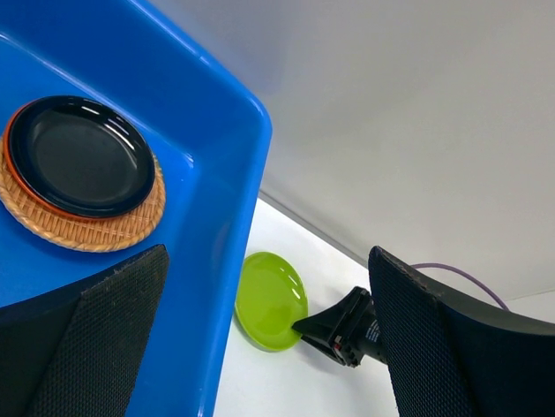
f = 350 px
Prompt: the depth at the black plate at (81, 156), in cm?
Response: It's 37.8cm away.

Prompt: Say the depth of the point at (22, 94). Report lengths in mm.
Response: Its depth is about 405mm.

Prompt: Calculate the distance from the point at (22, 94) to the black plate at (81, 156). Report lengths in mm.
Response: Close to 117mm.

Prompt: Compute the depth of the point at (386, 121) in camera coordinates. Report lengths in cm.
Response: Approximately 50.6cm.

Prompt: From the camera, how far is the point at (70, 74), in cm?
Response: The camera is 45.1cm from the point at (70, 74).

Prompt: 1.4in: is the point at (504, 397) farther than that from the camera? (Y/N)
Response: Y

